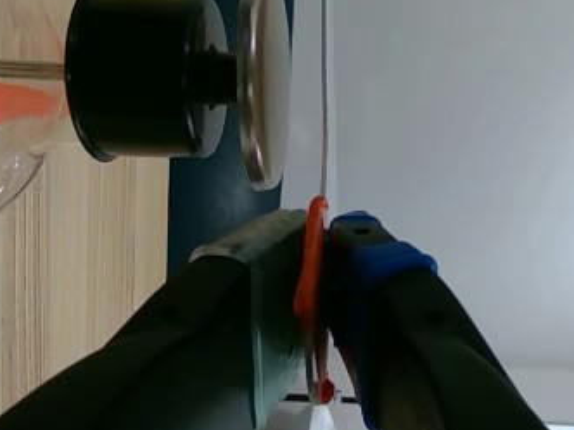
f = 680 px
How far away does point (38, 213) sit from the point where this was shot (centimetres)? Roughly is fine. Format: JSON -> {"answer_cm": 37}
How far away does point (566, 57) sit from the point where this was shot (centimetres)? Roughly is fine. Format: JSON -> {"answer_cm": 119}
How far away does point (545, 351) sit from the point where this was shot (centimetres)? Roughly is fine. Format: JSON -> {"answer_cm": 230}
